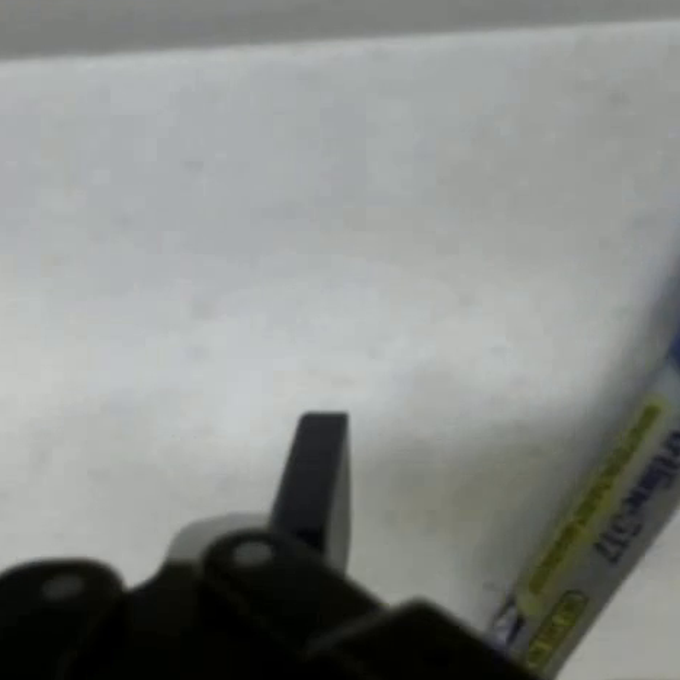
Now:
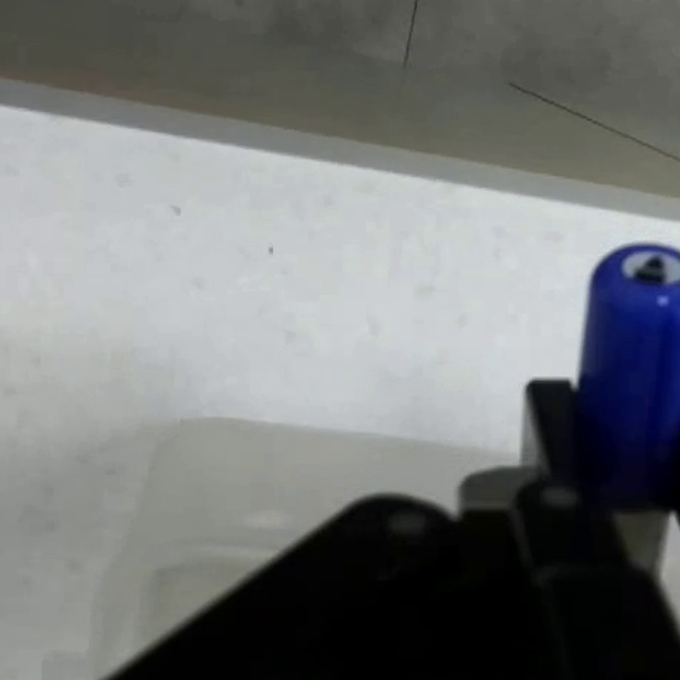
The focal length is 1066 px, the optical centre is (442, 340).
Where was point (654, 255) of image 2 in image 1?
moved
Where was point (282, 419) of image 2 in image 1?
out of view
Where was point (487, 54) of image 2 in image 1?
out of view
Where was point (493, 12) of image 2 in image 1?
out of view
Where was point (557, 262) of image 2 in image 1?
out of view
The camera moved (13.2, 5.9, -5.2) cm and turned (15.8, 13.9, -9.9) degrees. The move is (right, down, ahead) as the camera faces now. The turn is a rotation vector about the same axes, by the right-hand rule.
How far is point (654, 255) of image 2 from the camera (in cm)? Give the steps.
Same point in image 1: it moved, so can't triangulate
Depth: about 15.3 cm
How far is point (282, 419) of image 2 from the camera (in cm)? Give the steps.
Same point in image 1: out of view, so can't triangulate
Depth: about 27.3 cm
